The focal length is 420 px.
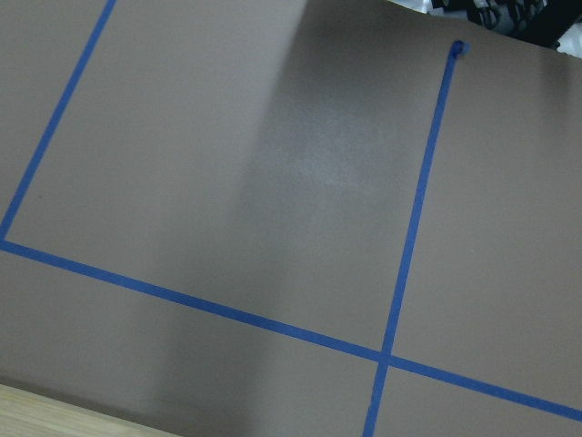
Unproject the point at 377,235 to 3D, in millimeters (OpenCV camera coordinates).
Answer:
(90, 19, 435)

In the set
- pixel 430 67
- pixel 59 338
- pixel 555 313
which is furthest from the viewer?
pixel 430 67

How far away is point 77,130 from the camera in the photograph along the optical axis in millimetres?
439

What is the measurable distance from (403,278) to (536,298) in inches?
5.54

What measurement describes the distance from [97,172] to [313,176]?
22.2 cm

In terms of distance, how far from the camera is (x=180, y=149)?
441 millimetres

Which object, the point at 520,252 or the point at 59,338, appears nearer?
the point at 59,338

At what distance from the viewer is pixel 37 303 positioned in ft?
1.310

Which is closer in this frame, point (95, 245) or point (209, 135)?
point (95, 245)

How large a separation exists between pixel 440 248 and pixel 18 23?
0.520 metres

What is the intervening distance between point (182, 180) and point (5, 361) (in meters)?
0.234

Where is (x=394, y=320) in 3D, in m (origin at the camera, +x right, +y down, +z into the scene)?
(0.102, 0.103, 0.417)

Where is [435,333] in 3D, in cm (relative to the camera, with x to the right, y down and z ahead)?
(14.3, 11.6, 41.7)

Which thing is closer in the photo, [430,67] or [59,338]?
[59,338]

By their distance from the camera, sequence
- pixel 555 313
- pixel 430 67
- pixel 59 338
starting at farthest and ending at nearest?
pixel 430 67, pixel 555 313, pixel 59 338

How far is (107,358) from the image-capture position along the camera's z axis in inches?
15.47

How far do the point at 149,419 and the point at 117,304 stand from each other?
0.359 feet

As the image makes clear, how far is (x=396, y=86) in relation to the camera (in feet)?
1.548

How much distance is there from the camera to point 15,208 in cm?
41.7

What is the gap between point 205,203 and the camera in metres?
0.430

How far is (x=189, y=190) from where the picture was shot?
43.2 centimetres

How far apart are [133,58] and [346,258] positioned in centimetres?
31.7

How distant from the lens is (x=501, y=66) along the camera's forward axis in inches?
19.12
